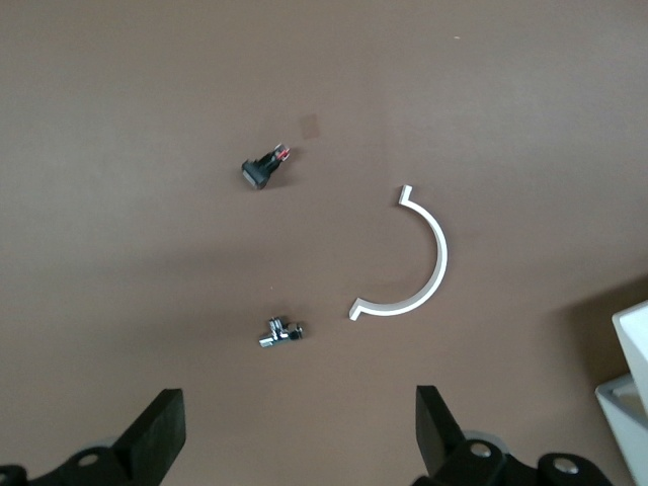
**So how far is the spot at pixel [16, 110] from the spot at pixel [138, 188]?
(A) 3.8 inches
(B) 7.4 inches
(C) 14.4 inches
(D) 27.9 inches**
(B) 7.4 inches

**need distance the spot at pixel [630, 29] to the spot at pixel [606, 57]
(A) 1.5 inches
(B) 2.6 inches**
(A) 1.5 inches

**How far is the spot at pixel [100, 181] from where the picture was taken?
(A) 21.0 inches
(B) 14.5 inches
(C) 10.0 inches
(D) 6.9 inches**
(A) 21.0 inches

**what depth is the spot at pixel [138, 188] at
(A) 95.7 inches
(B) 21.0 inches
(C) 204.4 inches
(D) 44.8 inches**
(B) 21.0 inches

**Find the distance between the spot at pixel [630, 29] and the camera.
(A) 10.9 inches
(B) 19.1 inches**
(B) 19.1 inches

**What is the Euclidean distance between the spot at pixel [430, 303] and the spot at pixel [427, 211]?
(A) 9.8 inches
(B) 5.1 inches**
(B) 5.1 inches

**What's the distance to the spot at pixel [16, 110] from the camera position?
(A) 32.0 inches
(B) 20.5 inches**
(B) 20.5 inches

